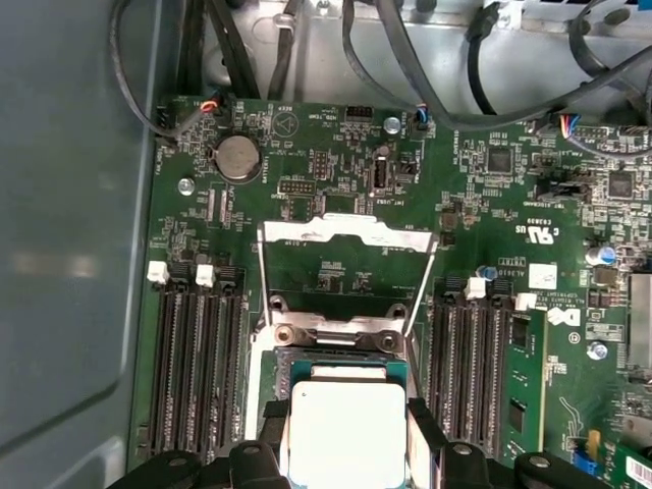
<question>What's the z-distance of the surface at <512, 60> from the camera, in m? Answer in a sentence.</question>
<answer>In camera coordinates, the surface at <512, 60> has a depth of 0.207 meters.</answer>
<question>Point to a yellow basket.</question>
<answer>The camera can't see the yellow basket from here.</answer>
<question>Depth to the green board at <488, 205>, please. Measure in m. Answer in a sentence.</question>
<answer>The photo places the green board at <488, 205> at a depth of 0.189 meters.</answer>
<question>If I'm looking through this camera, how far away is the cpu, in m? Tell me briefly.</question>
<answer>The camera depth at the cpu is 0.135 meters.</answer>
